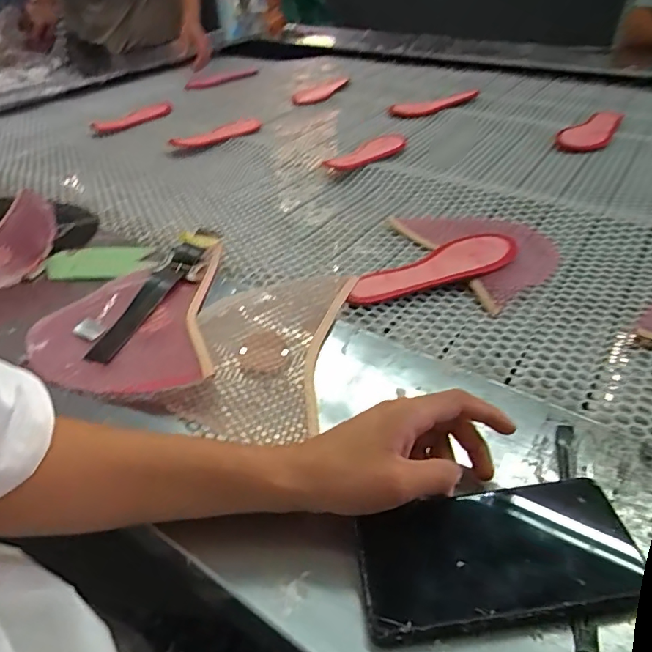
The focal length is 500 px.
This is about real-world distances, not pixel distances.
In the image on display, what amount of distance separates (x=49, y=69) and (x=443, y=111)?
117.1 cm

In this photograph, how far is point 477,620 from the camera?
27.6cm

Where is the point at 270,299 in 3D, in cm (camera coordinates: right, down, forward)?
(-5.9, -2.8, 53.3)

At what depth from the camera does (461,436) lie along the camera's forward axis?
356mm

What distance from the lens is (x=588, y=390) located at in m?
0.446

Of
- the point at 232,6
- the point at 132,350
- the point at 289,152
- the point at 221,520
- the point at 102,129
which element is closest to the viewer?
the point at 221,520

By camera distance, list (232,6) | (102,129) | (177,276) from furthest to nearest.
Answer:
(232,6) → (102,129) → (177,276)

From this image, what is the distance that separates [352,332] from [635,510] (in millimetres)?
260

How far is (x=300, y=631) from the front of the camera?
0.937ft

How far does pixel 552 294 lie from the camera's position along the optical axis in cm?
56.4

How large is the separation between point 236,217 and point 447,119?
1.960ft

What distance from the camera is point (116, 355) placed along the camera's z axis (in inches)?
18.33

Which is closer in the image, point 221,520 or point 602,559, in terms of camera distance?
point 602,559

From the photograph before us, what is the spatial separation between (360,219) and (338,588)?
532 millimetres

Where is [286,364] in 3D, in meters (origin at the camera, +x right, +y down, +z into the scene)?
(-0.037, 0.035, 0.456)

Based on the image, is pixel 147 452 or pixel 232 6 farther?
pixel 232 6

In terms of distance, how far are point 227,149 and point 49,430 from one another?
0.785 metres

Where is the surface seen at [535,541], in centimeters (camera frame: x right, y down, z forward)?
(12.9, 13.3, 30.7)

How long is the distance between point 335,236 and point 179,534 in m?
0.468

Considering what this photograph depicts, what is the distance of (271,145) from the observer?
0.993m

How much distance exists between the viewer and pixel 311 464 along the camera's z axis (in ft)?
1.017

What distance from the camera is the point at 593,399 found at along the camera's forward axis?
0.436 meters
